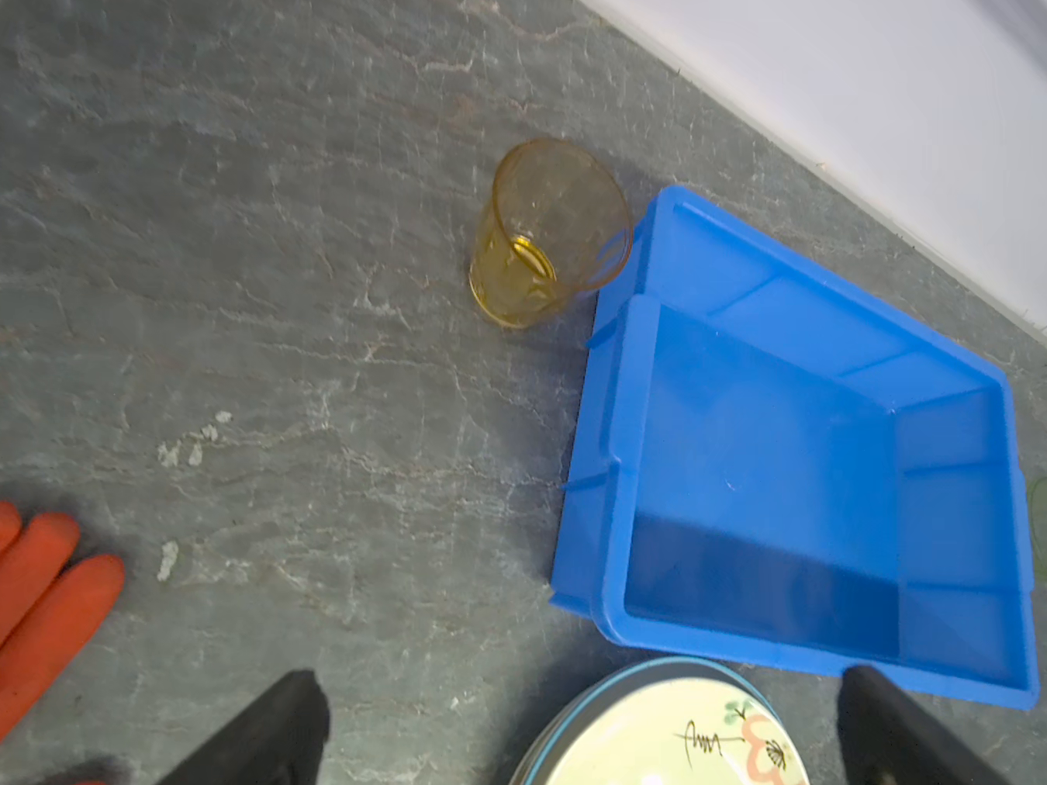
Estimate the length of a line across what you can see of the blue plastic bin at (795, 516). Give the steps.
Physical size ~ 24.1 cm
Edges: (789, 668), (850, 285)
Apparent size = sqrt((850 - 789)**2 + (668 - 285)**2) = 388 px
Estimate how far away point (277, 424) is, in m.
0.286
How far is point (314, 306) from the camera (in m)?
0.307
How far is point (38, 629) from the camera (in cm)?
21.9
